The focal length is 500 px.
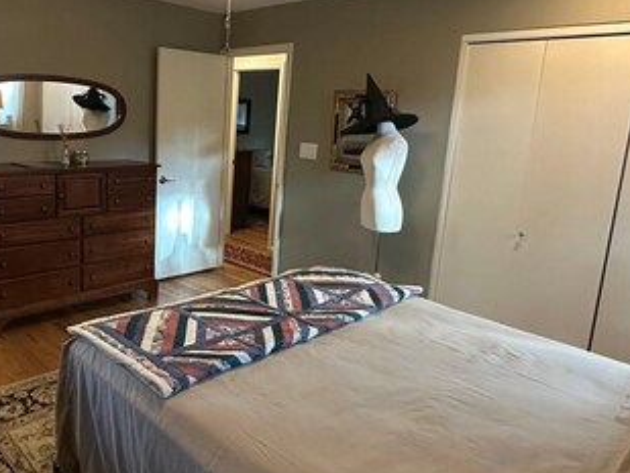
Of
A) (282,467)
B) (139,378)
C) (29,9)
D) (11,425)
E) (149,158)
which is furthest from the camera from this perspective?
(149,158)

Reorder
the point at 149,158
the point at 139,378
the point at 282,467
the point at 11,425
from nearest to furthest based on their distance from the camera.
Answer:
the point at 282,467 < the point at 139,378 < the point at 11,425 < the point at 149,158

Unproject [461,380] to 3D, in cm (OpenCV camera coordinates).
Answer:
(42, 44, 175)

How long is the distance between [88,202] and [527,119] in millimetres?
2757

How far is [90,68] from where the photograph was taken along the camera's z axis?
11.2 ft

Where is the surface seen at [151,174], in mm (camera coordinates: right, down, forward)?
(-1236, -463, 3530)

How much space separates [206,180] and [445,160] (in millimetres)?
2095

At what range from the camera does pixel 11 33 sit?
292cm

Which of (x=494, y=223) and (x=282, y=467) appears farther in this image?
(x=494, y=223)

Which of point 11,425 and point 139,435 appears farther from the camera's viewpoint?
point 11,425

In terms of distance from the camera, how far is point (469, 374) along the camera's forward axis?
1796 millimetres

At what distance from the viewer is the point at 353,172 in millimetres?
3857

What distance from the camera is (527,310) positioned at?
338cm

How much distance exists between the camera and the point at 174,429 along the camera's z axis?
1.29 metres

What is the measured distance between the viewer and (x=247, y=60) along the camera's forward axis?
4.73 meters

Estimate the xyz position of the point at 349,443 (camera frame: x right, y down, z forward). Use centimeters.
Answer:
(6, 51, 132)

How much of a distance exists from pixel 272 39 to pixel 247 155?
2.29 m

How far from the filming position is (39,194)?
289cm

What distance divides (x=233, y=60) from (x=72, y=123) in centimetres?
170

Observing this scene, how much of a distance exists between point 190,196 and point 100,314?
1.43 metres

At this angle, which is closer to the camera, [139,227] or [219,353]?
[219,353]

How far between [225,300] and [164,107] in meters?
2.49

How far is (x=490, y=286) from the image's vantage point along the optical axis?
3.47 m
